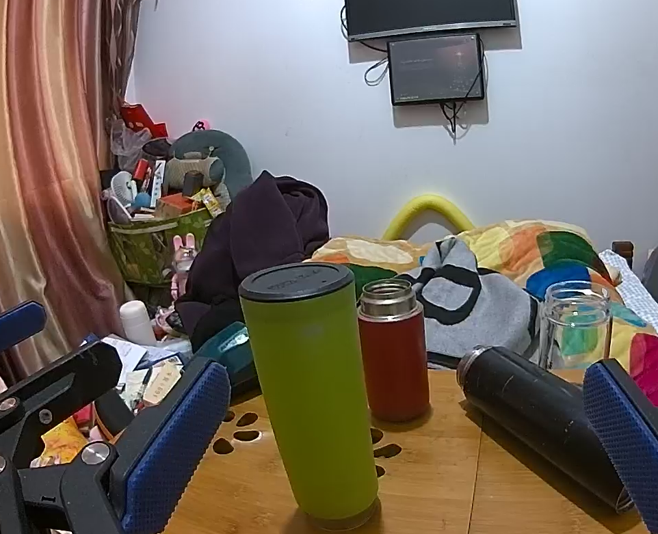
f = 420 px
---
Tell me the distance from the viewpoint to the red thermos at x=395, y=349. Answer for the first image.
35.7 cm.
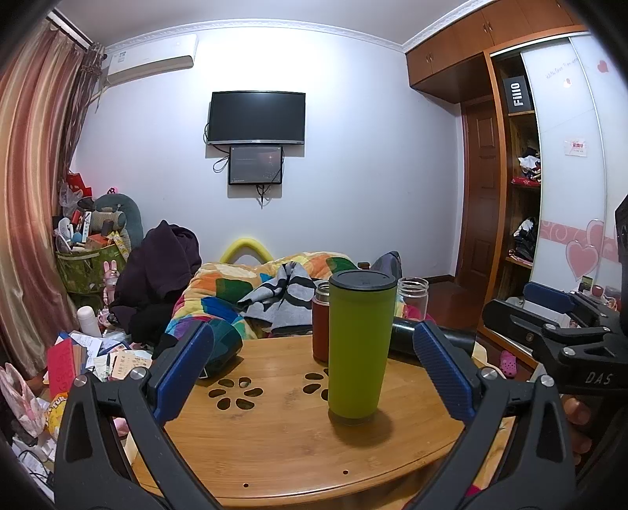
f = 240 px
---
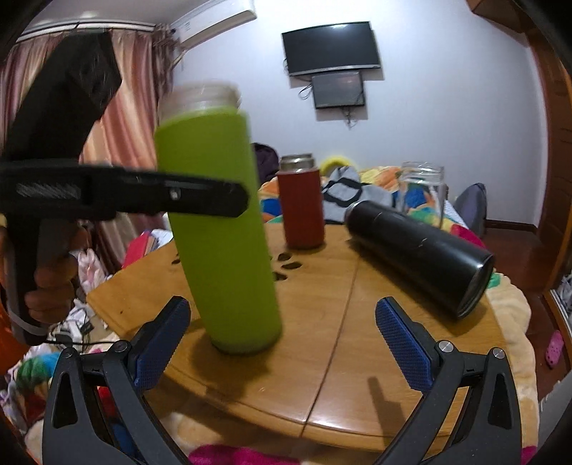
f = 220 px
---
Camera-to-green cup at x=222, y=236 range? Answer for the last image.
11.3 cm.
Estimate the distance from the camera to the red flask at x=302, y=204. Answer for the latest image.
28.3 cm.
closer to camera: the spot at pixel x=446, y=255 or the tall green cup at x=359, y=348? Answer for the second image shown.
The tall green cup at x=359, y=348.
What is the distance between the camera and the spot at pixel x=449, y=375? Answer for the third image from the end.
44.7 cm.
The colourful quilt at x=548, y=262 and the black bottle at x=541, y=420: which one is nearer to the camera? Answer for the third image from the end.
The black bottle.
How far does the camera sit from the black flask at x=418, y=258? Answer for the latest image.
17.3 cm.
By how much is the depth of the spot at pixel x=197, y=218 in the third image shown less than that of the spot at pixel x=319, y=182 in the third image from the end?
192.2 cm.
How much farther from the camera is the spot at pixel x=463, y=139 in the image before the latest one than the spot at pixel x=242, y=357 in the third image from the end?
161.5 cm.
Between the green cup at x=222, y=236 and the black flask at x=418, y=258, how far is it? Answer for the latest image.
16.8 cm.
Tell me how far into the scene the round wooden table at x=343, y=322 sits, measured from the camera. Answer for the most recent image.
17.4 cm.
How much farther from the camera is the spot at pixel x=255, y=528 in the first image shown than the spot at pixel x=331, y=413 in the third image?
16.6 cm.
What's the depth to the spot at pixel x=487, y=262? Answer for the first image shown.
102.0 cm.
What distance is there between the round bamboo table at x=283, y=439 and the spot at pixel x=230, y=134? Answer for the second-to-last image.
182.7 cm.
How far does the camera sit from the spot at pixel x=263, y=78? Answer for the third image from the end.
194.6 cm.
